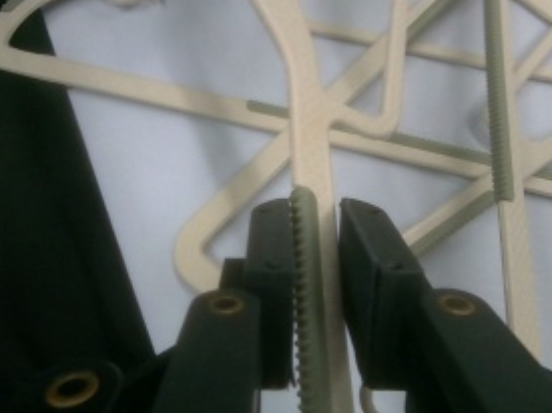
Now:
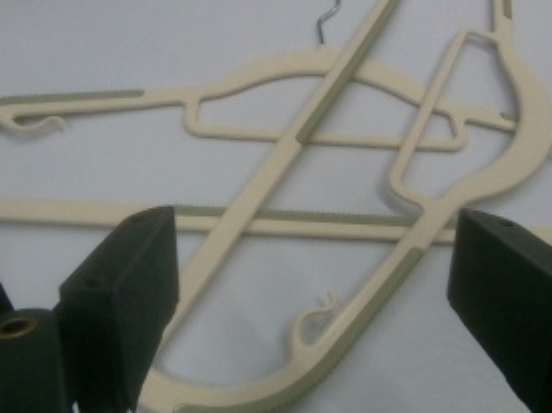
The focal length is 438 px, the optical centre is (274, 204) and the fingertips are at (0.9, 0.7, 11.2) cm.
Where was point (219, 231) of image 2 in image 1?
[290, 137]
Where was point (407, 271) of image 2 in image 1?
[474, 213]
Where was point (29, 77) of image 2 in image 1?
out of view
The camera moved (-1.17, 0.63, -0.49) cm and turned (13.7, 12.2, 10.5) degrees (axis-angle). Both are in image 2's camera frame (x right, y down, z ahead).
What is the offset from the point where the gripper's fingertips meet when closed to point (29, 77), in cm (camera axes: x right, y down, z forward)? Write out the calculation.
In image 1: out of view, so can't triangulate
Depth by eye ≈ 24.3 cm
Right of the camera = (x − centre x) × depth / focal length = (29 − 274) × 24.3 / 438 = -13.6 cm
Down from the camera = (y − centre y) × depth / focal length = (77 − 204) × 24.3 / 438 = -7.0 cm
From the fingertips = (right, down, depth) − fingertips = (-13.6, -7.0, 24.3) − (0.9, 0.7, 11.2) = (-14.5, -7.7, 13.1) cm
Between the fingers? no
